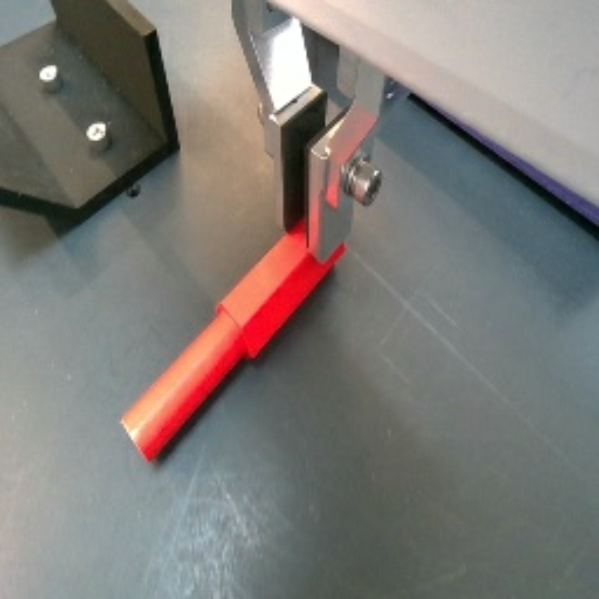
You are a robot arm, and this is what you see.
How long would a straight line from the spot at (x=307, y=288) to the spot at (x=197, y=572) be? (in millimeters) 89 mm
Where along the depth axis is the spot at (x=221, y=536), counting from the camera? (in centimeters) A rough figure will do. 12 cm
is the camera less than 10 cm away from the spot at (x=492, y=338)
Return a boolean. false
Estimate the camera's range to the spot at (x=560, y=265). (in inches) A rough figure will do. 7 in
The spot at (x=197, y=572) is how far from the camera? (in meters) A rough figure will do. 0.12 m
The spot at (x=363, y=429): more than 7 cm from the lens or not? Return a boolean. true
